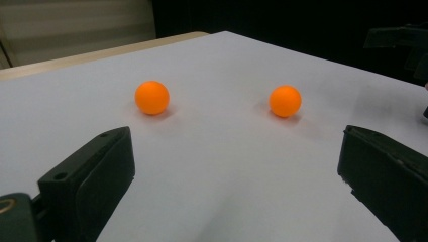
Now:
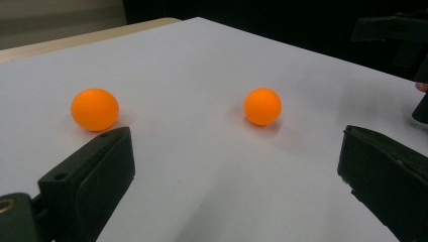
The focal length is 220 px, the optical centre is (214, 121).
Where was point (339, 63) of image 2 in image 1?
[357, 71]
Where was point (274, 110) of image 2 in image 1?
[295, 103]
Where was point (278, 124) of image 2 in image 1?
[298, 116]
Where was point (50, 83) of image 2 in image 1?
[111, 80]
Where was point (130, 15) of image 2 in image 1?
[160, 31]
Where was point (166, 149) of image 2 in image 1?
[205, 131]
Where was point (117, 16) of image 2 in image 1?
[147, 32]
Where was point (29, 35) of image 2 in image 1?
[72, 49]
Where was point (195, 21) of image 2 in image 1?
[223, 35]
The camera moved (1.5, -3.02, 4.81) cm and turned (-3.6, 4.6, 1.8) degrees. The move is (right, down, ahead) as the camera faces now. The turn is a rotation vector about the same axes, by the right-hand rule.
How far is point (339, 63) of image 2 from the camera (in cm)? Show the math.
In image 1: (357, 71)
Lens distortion: small
With the camera's turn undone = (357, 71) rotated by (3.6, -4.6, -1.8) degrees = (333, 55)
Shift in y = 55 − 63 = -8 px, too small to triangulate
Depth ≈ 42.5 cm
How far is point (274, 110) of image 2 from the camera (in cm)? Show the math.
In image 1: (295, 103)
Lens distortion: small
With the camera's turn undone = (295, 103) rotated by (3.6, -4.6, -1.8) degrees = (275, 87)
Shift in y = 87 − 110 = -23 px
Pixels from centre = 87 − 121 = -34 px
Depth = (focal length × move down − pixels from centre × move ahead) ÷ shift = (220 × (-3.02) − (-34) × 4.81) ÷ (-23) = (-664.4 − (-163.54)) ÷ (-23) = -500.86 ÷ (-23) = 21.8 cm
